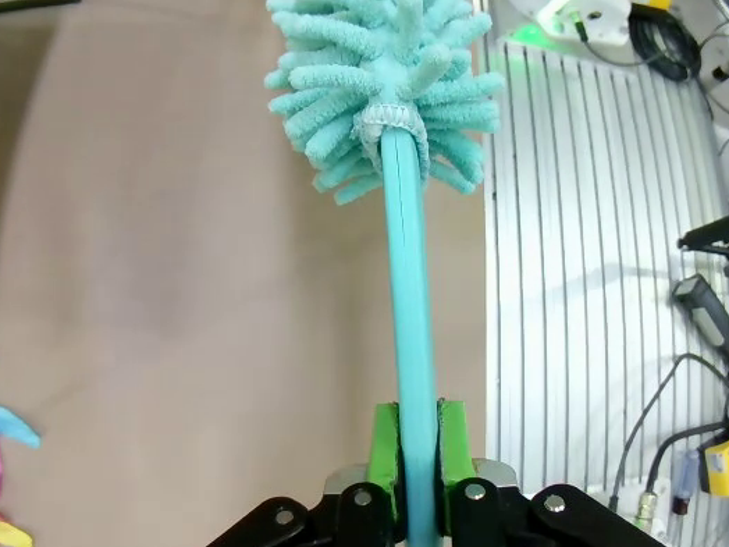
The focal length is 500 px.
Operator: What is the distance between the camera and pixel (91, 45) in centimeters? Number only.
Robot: 38.7
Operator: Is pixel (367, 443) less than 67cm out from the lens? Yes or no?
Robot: yes
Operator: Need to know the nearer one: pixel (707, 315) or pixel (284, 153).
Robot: pixel (284, 153)
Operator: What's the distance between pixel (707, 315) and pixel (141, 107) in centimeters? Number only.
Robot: 71.2
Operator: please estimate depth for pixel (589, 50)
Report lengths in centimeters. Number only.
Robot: 65.5
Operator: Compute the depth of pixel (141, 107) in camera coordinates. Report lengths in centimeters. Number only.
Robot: 38.4
